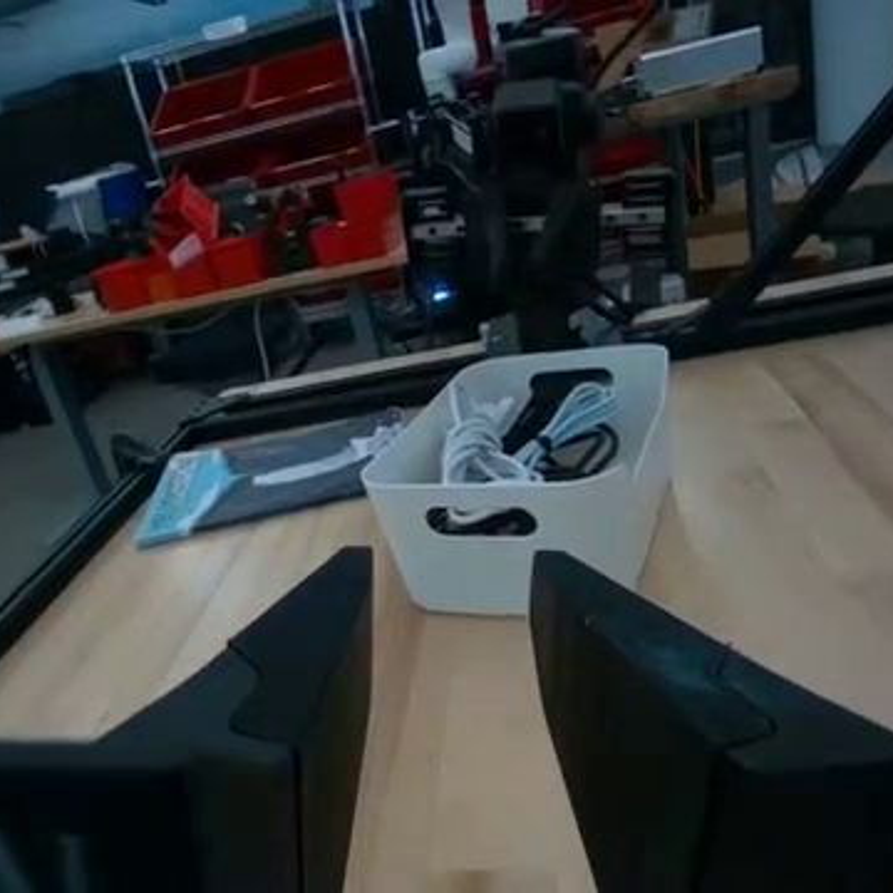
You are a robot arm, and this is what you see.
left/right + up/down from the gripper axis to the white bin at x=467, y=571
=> 27 mm right, 141 mm down
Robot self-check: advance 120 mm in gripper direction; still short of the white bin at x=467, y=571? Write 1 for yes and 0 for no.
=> 1
